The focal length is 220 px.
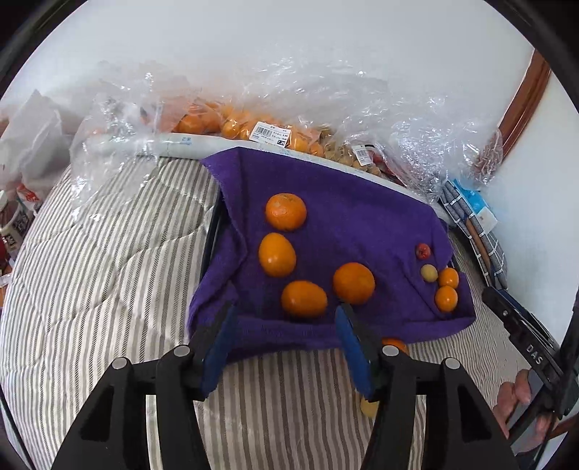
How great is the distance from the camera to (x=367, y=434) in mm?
137

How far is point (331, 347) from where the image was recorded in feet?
0.565

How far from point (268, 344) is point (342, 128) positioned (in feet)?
1.136

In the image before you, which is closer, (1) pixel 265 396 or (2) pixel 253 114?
(1) pixel 265 396

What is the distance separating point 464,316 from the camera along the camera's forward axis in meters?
0.216

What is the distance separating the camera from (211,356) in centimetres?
7.6

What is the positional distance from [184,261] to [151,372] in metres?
0.134

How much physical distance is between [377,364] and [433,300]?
22.3 centimetres

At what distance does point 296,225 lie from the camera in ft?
0.726

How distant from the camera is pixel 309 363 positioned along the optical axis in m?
0.169

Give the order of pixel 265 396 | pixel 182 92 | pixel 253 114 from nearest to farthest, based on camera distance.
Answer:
1. pixel 265 396
2. pixel 182 92
3. pixel 253 114

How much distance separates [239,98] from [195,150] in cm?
13.7

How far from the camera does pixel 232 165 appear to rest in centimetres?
22.2

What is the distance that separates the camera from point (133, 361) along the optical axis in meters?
0.125

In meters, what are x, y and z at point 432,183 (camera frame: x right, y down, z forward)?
(0.261, -0.120, 0.320)

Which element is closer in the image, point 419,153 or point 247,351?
point 247,351

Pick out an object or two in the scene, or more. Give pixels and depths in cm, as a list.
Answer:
- purple towel (347, 231): 25.5 cm
- little red fruit (422, 250): 26.7 cm
- small yellow fruit (369, 407): 13.8 cm
- striped quilt (109, 275): 15.4 cm

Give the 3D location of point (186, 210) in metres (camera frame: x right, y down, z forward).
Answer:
(-0.105, -0.042, 0.218)
